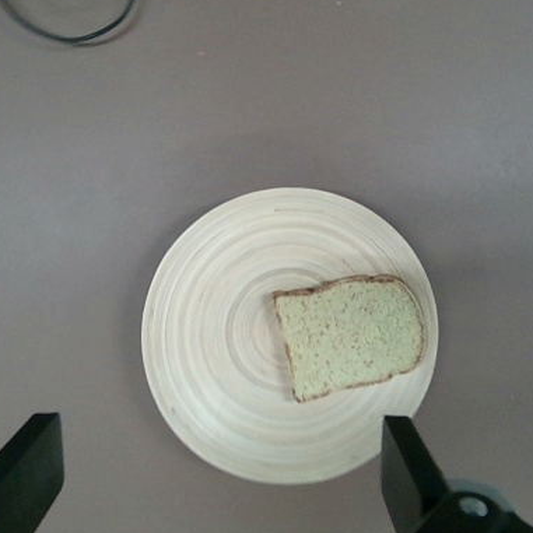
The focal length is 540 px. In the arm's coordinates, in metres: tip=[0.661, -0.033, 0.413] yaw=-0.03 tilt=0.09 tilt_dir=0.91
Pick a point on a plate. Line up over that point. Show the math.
Plate: at (216, 363)
Spot straight below the gripper: (225, 298)
Error right in the picture ≈ -0.011 m
Error up in the picture ≈ -0.068 m
Picture right, in the arm's axes = (cos(yaw), sin(yaw)) = (cos(-0.03), sin(-0.03)) = (1.000, -0.030)
Picture up, in the arm's axes = (-sin(yaw), cos(yaw)) = (0.030, 1.000)
Move = error right × picture right + error up × picture up = -0.011 × (1.000, -0.030) + (-0.068) × (0.030, 1.000) = (-0.013, -0.068) m
New position = tip + move = (0.661, -0.033) + (-0.013, -0.068) = (0.648, -0.101) m
Distance to move = √((-0.013)² + (-0.068)²) = 0.069 m
Lined up before moving (within 0.02 m)? 0.069 ≥ 0.02, so no
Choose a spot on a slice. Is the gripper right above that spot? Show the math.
Slice: at (353, 330)
Spot straight below the gripper: (225, 298)
Error right in the picture ≈ 0.129 m
Error up in the picture ≈ -0.035 m
Picture right, in the arm's axes = (cos(yaw), sin(yaw)) = (cos(-0.03), sin(-0.03)) = (1.000, -0.030)
Picture up, in the arm's axes = (-sin(yaw), cos(yaw)) = (0.030, 1.000)
Move = error right × picture right + error up × picture up = 0.129 × (1.000, -0.030) + (-0.035) × (0.030, 1.000) = (0.128, -0.039) m
New position = tip + move = (0.661, -0.033) + (0.128, -0.039) = (0.789, -0.072) m
Distance to move = √(0.128² + (-0.039)²) = 0.134 m
Lined up (within 0.02 m)? 0.134 ≥ 0.02, so no
